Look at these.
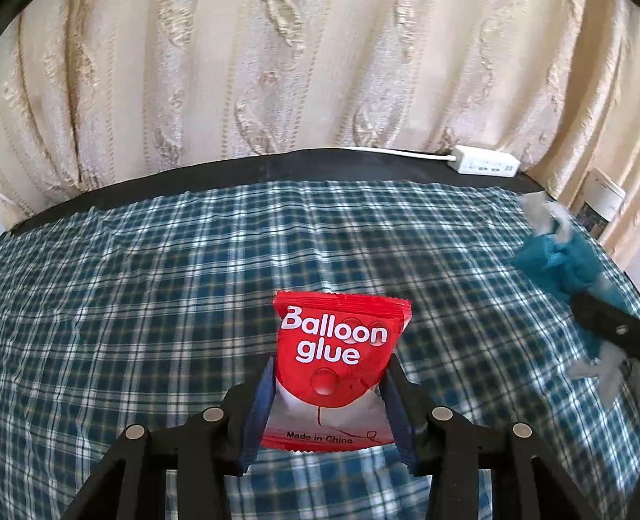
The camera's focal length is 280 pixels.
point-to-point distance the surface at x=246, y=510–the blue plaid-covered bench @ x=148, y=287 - 0.189 m
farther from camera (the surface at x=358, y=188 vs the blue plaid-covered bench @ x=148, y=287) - The surface at x=358, y=188
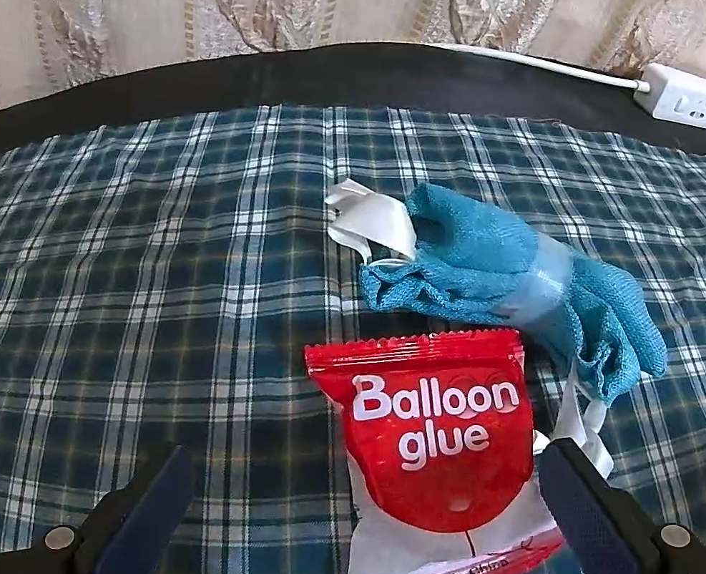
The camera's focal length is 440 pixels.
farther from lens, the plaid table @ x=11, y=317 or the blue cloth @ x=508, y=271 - The plaid table
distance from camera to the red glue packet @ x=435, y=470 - 0.102 m
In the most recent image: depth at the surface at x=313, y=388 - 0.138 m
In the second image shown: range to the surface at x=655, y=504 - 0.112 m
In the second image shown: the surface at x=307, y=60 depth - 0.286 m
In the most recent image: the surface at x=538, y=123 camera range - 0.257 m
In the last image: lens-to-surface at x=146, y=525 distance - 0.074 m
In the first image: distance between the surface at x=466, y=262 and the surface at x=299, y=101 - 0.297 m
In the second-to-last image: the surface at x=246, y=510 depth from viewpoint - 0.099 m
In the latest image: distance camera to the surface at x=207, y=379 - 0.139 m
